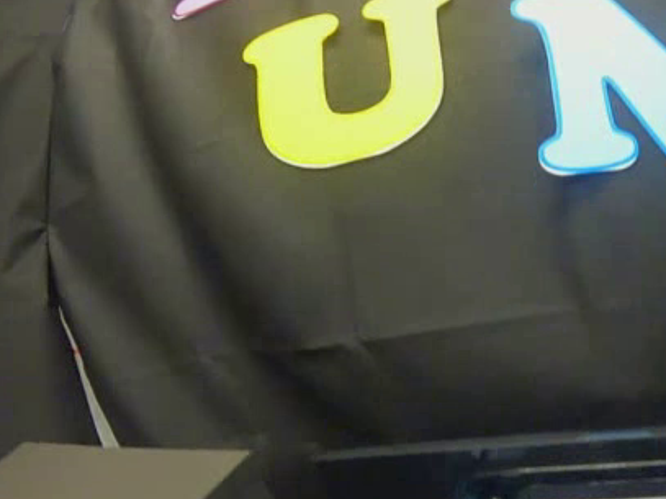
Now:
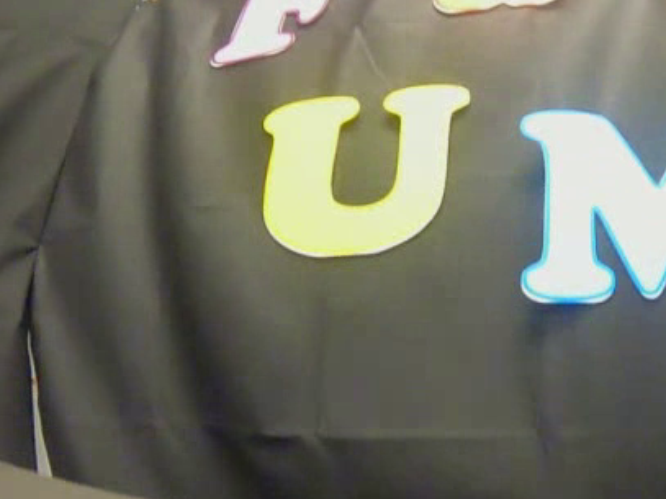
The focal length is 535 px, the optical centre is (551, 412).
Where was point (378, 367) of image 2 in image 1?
[409, 264]
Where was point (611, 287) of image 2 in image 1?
[634, 152]
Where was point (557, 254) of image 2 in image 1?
[572, 126]
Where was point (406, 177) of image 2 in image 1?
[401, 76]
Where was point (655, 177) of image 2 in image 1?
[665, 43]
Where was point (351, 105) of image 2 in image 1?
[328, 21]
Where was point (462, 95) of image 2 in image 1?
out of view
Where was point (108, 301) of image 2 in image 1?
[129, 256]
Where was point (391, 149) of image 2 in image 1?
[380, 53]
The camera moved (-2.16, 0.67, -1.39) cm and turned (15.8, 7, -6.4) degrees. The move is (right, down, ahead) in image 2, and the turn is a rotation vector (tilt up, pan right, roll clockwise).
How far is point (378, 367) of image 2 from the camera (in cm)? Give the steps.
Match in image 1: (409, 264)
Lens distortion: too large to triangulate
Depth by eye ≈ 68.1 cm
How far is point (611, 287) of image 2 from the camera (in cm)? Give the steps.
Match in image 1: (634, 152)
Lens distortion: too large to triangulate
Depth by eye ≈ 64.9 cm
